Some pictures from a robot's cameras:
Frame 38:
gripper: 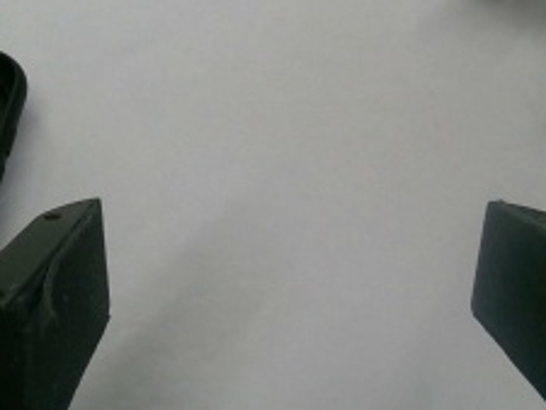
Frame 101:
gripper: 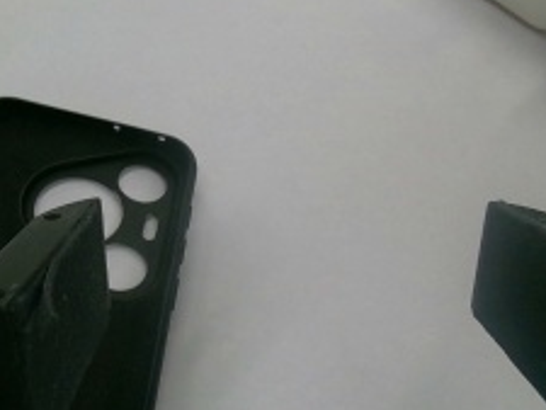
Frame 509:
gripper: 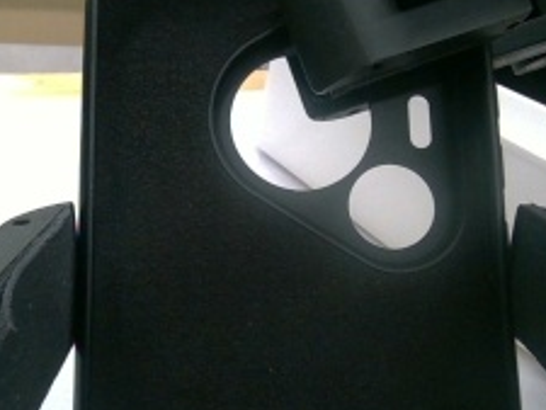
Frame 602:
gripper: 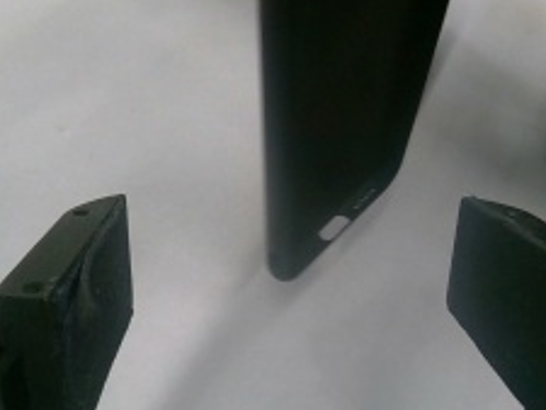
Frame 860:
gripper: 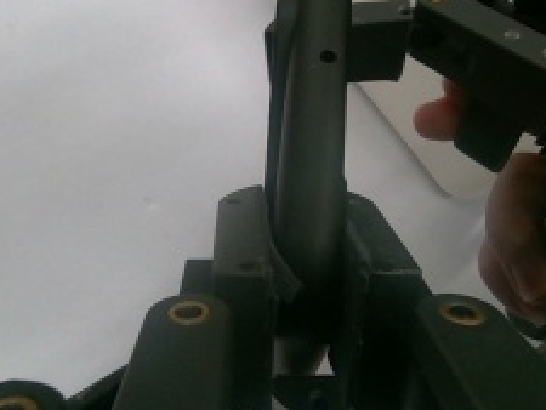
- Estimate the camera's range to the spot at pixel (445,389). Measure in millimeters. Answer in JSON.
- {"estimate_mm": 65}
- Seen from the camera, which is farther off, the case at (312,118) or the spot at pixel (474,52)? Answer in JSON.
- {"estimate": "spot at pixel (474,52)"}
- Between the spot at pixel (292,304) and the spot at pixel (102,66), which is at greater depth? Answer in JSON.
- {"estimate": "spot at pixel (102,66)"}
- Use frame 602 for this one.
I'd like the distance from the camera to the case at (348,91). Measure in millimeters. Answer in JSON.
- {"estimate_mm": 166}
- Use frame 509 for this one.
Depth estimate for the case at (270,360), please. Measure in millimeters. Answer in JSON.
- {"estimate_mm": 85}
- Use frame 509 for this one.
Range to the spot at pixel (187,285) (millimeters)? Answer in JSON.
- {"estimate_mm": 87}
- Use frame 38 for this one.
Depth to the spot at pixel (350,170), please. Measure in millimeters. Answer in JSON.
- {"estimate_mm": 203}
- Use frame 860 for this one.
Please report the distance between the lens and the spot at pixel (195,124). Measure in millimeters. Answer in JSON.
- {"estimate_mm": 294}
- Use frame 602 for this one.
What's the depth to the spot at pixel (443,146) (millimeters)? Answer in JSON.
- {"estimate_mm": 317}
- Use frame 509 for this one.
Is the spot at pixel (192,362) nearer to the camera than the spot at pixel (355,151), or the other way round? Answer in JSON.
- {"estimate": "spot at pixel (192,362)"}
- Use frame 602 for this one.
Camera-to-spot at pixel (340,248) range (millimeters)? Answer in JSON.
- {"estimate_mm": 254}
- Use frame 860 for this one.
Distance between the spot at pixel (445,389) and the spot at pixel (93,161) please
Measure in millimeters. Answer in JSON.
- {"estimate_mm": 234}
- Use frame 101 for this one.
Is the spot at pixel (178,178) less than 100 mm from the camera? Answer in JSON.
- {"estimate": false}
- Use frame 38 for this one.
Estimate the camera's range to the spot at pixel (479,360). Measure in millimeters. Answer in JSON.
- {"estimate_mm": 178}
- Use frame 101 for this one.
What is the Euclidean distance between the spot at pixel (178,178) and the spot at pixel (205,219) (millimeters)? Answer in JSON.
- {"estimate_mm": 19}
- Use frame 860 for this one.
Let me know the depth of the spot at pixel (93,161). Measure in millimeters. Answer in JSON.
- {"estimate_mm": 264}
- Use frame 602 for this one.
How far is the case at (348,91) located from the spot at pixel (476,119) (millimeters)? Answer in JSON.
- {"estimate_mm": 203}
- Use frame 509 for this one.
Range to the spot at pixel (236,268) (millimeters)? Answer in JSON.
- {"estimate_mm": 88}
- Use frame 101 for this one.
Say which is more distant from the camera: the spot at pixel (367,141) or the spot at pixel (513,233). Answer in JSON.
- {"estimate": "spot at pixel (367,141)"}
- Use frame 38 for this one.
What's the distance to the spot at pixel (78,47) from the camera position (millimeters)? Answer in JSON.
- {"estimate_mm": 189}
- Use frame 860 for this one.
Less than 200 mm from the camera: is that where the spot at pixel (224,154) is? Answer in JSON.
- {"estimate": false}
